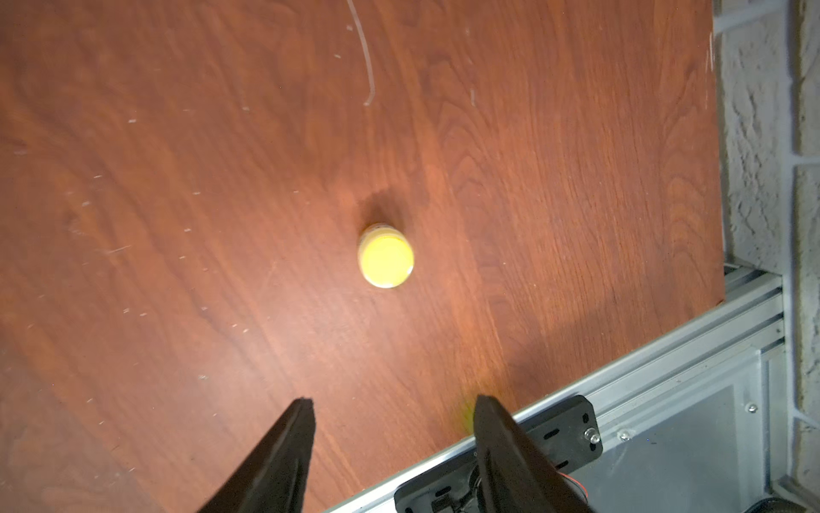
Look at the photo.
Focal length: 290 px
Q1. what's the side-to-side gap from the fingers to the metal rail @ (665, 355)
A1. 259 mm right

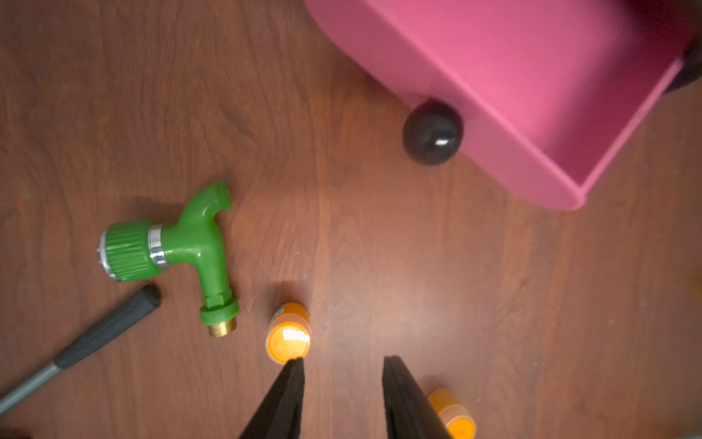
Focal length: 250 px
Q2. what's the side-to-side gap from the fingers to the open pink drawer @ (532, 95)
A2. 106 mm right

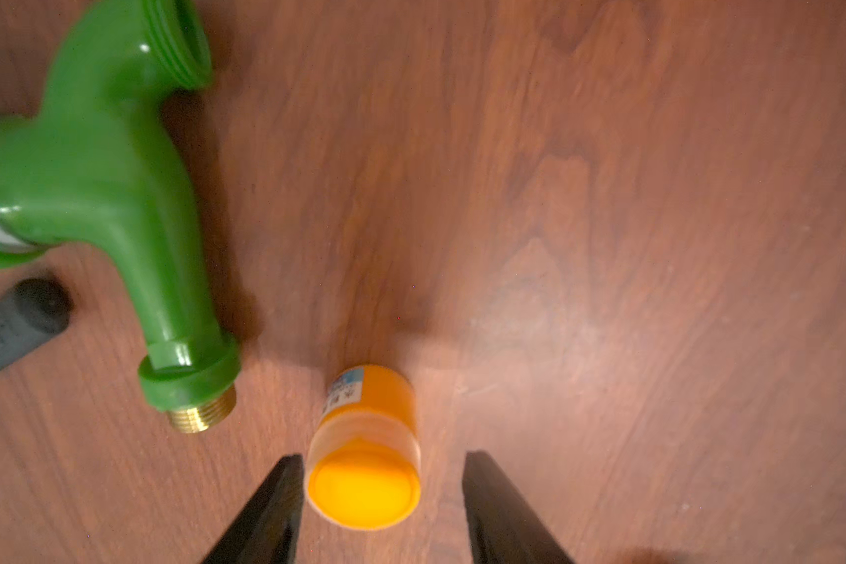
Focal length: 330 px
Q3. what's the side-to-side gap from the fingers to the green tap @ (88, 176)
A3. 66 mm left

